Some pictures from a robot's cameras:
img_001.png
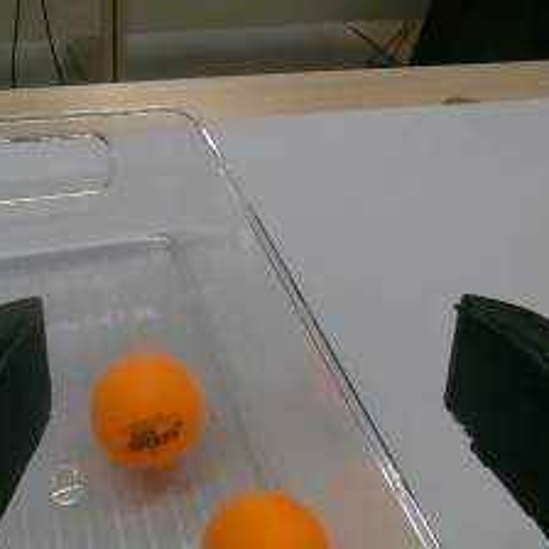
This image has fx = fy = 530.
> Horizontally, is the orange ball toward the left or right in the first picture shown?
left
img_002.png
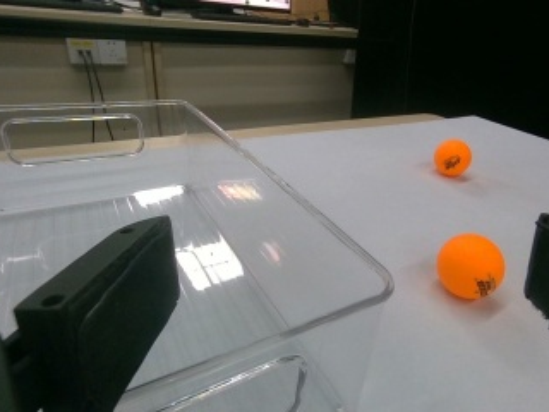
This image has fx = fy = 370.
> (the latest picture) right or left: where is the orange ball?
right
